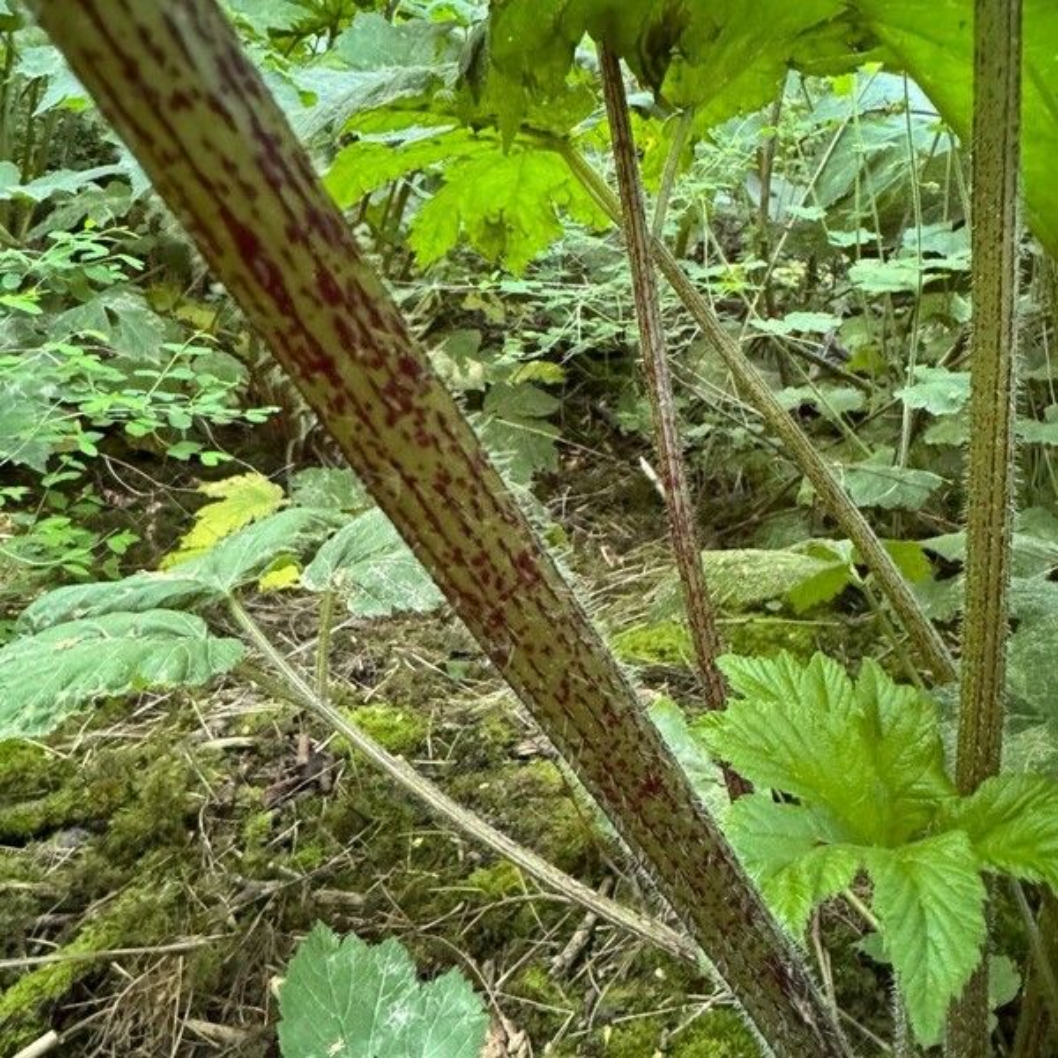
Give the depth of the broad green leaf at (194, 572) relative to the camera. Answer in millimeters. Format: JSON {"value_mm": 1175}
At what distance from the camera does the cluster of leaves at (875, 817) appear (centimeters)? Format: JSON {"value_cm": 82.2}
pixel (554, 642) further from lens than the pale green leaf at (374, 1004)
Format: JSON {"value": false}
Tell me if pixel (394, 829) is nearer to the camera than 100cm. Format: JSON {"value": false}
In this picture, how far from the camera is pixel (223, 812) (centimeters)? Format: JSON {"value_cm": 136.5}
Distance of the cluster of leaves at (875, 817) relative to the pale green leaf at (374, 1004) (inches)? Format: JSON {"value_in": 14.3}
